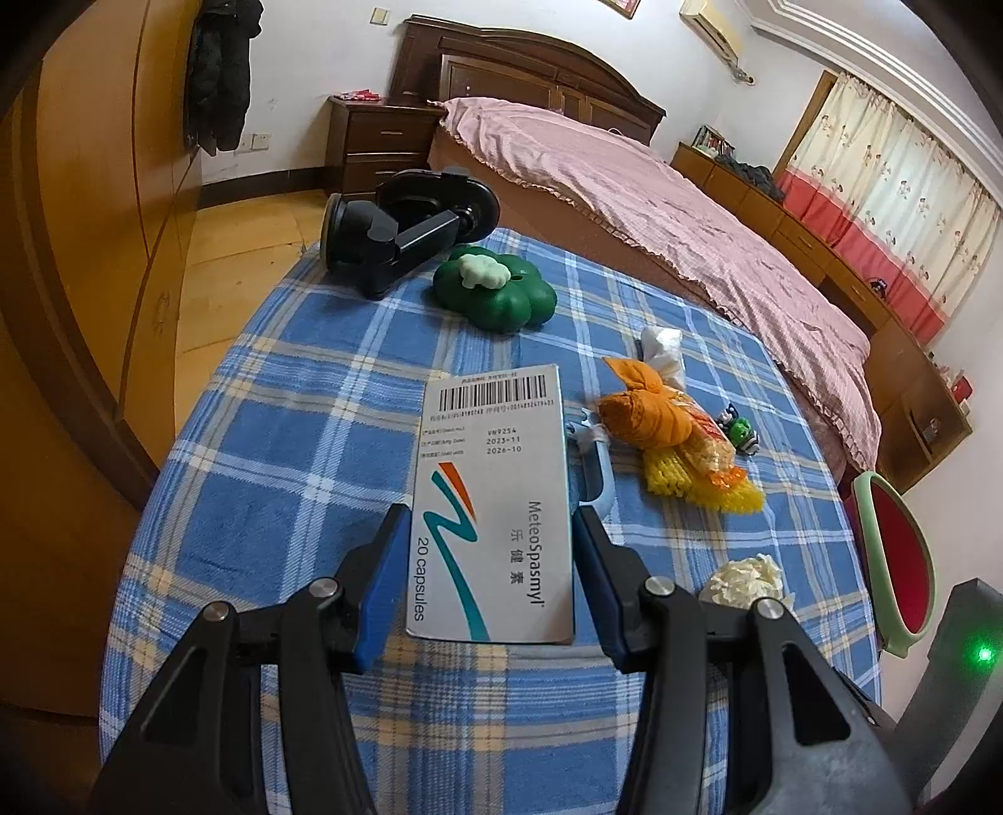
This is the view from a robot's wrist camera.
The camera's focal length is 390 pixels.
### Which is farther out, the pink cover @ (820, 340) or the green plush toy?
pink cover

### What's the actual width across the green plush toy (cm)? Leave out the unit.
9.0

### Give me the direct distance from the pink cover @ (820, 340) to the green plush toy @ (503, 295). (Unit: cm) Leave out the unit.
100.6

